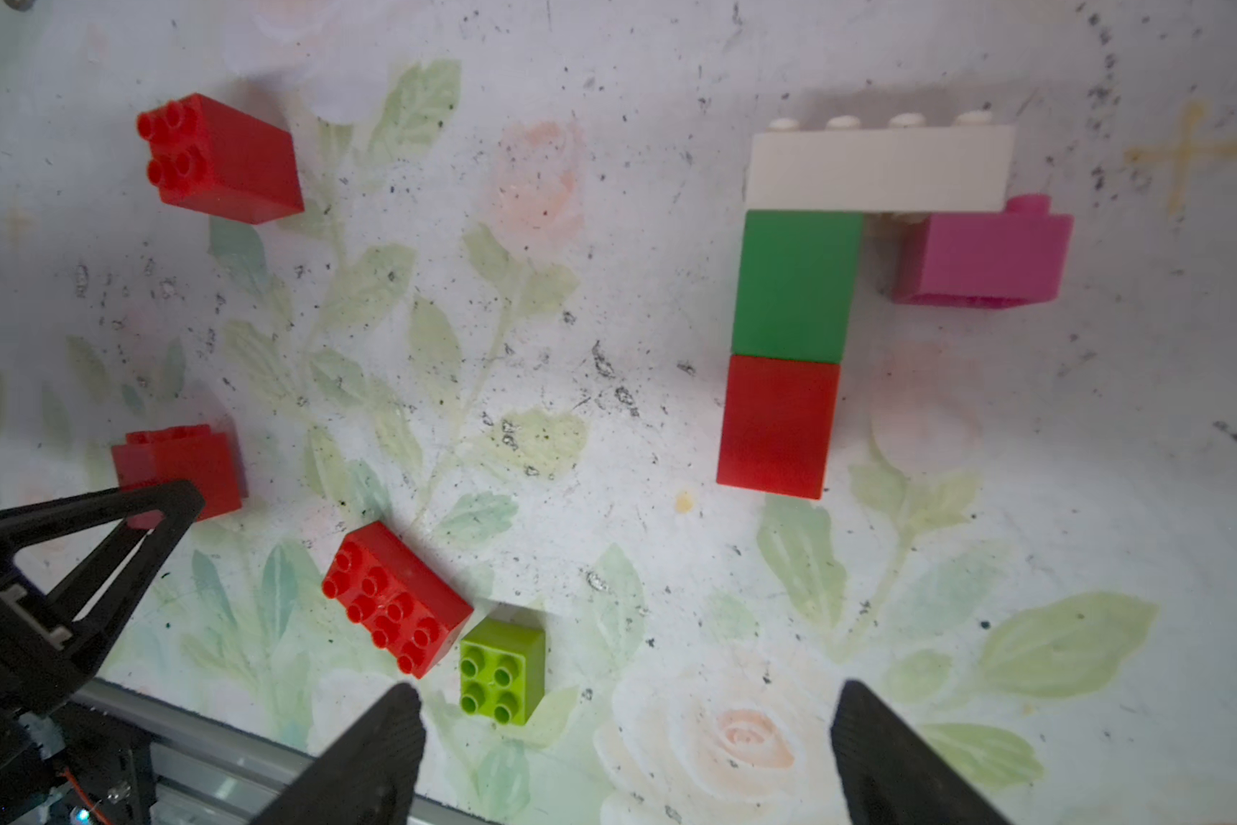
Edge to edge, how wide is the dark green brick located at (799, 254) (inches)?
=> 1.2
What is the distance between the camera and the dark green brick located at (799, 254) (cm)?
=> 13.7
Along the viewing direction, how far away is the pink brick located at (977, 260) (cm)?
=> 12.6
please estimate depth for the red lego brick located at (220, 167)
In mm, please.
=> 191
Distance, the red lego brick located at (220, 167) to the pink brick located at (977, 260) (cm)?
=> 26.6
